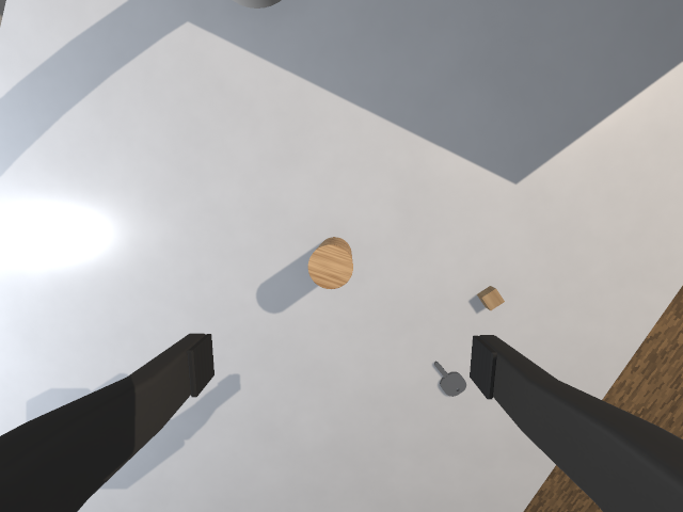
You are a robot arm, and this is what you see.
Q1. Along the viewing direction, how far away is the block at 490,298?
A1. Close to 28.9 cm.

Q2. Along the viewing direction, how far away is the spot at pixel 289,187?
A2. Close to 28.6 cm.

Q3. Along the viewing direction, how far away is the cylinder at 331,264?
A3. Close to 22.2 cm.

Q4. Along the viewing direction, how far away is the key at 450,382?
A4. Close to 31.5 cm.

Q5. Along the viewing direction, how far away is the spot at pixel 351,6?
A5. Close to 25.8 cm.

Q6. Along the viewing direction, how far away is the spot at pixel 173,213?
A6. Close to 29.3 cm.

